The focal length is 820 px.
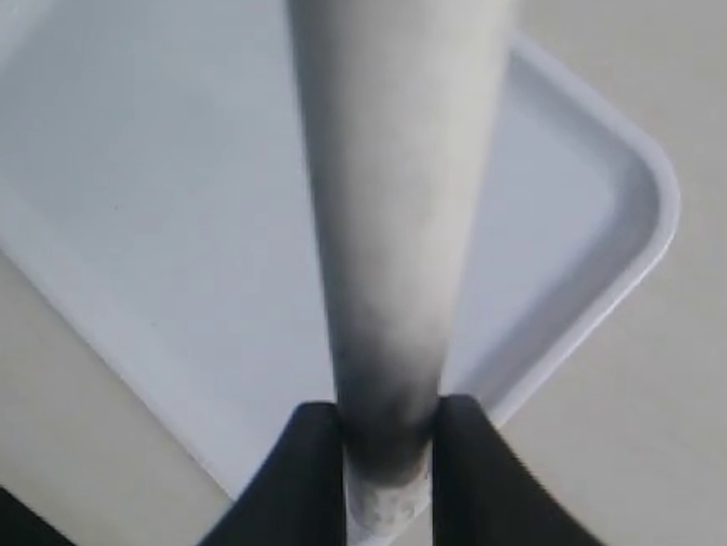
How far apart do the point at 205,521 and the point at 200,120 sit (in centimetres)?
15.5

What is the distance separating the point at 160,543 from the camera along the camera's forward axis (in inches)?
12.86

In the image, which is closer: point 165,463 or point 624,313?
point 624,313

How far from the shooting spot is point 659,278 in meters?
0.279

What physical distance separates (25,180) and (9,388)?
86mm

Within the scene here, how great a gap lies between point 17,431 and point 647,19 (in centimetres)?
29.1

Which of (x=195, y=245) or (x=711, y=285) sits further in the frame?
(x=195, y=245)

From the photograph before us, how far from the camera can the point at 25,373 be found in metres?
0.342

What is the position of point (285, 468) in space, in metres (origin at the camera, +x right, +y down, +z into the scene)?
(-0.009, 0.023, 0.096)

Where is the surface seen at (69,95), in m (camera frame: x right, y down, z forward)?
(-0.120, -0.073, 0.335)

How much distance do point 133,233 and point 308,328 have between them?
82mm

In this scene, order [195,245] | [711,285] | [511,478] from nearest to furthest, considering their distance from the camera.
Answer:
1. [511,478]
2. [711,285]
3. [195,245]

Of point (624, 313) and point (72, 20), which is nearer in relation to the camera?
point (624, 313)

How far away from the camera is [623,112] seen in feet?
0.930

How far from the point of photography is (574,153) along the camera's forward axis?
28.6cm

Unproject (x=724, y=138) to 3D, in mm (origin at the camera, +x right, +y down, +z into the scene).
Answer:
(122, -45, 276)

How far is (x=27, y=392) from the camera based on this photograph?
13.45 inches

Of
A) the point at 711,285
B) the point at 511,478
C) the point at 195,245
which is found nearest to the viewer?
the point at 511,478

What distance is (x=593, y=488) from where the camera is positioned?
11.25 inches

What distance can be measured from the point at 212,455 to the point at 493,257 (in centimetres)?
13.2

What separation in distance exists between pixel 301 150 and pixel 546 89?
93 mm

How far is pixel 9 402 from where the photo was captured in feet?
1.129

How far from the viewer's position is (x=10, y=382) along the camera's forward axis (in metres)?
0.344
